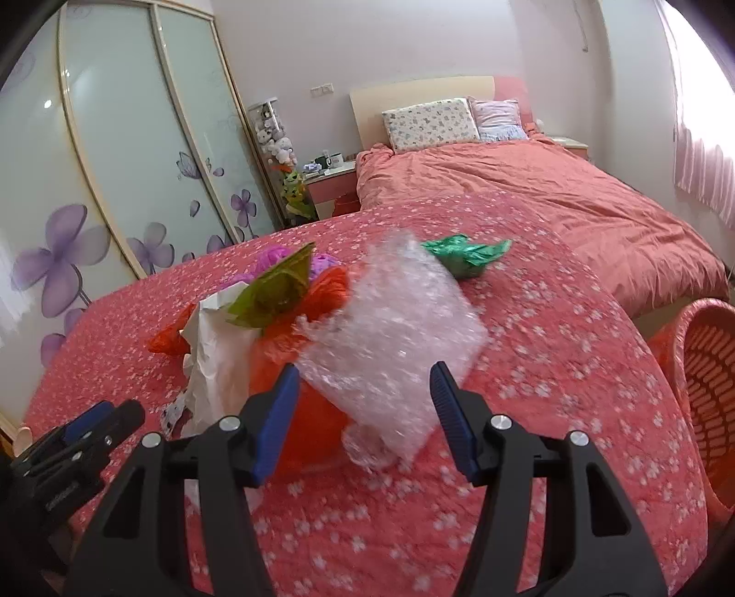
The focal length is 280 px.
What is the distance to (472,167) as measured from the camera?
1.363m

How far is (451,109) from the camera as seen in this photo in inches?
68.46

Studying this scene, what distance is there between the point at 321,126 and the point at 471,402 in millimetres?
2506

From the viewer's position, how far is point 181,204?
4.113 ft

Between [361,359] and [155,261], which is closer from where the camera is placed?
[361,359]

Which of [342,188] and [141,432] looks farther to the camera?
[342,188]

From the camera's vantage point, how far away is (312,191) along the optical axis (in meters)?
2.060

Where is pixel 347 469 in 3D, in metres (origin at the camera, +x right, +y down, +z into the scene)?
(-0.013, 0.111, 0.162)

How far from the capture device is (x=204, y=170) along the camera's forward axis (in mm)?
1416

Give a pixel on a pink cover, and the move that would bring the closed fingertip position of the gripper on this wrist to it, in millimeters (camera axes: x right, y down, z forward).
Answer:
(574, 193), offset (931, -516, 812)

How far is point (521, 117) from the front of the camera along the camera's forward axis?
70.19 inches

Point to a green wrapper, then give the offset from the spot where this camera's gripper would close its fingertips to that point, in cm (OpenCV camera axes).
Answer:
(469, 252), offset (9.9, -8.3, 13.1)

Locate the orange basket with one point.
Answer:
(708, 385)

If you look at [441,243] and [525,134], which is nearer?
[441,243]

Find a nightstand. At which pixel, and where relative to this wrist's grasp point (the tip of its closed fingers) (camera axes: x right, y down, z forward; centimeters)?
[331,174], offset (-26.2, -97.5, 182.8)

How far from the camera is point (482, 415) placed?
8.0 centimetres

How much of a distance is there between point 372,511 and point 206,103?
2.279 metres

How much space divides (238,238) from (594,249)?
6.423 feet

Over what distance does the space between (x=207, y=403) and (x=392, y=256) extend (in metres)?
0.141

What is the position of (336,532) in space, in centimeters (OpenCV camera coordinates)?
(-1.8, 14.1, 12.8)

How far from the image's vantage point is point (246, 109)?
1.871 meters
